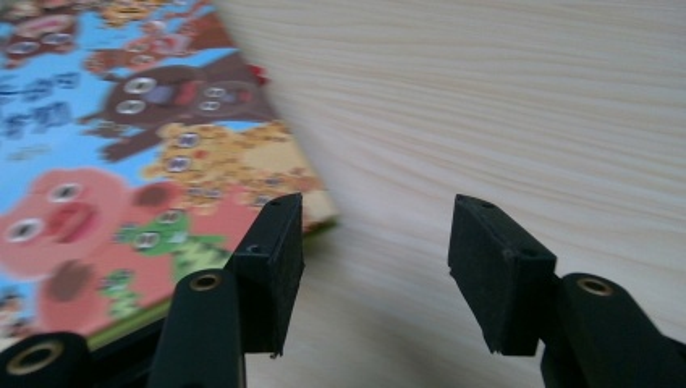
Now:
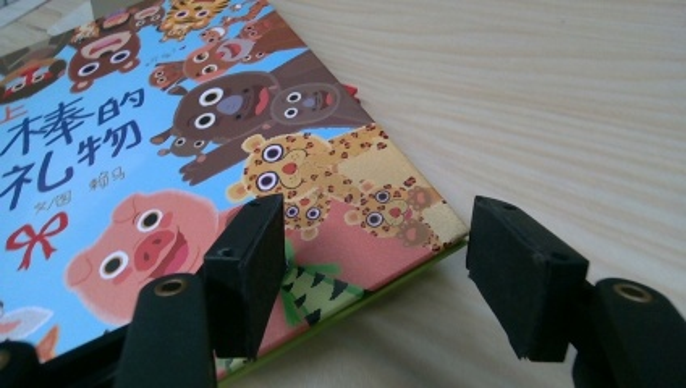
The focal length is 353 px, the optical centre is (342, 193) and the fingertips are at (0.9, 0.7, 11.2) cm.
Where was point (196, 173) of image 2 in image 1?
[115, 153]
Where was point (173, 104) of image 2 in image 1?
[104, 89]
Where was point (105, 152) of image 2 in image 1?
[31, 129]
